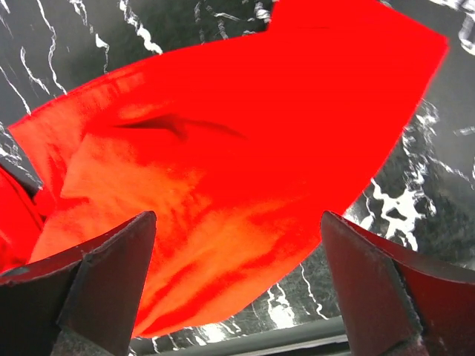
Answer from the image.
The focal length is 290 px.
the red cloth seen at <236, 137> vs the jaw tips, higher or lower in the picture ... higher
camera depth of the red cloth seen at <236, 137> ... 24.1 cm
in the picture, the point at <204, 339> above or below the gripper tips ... below
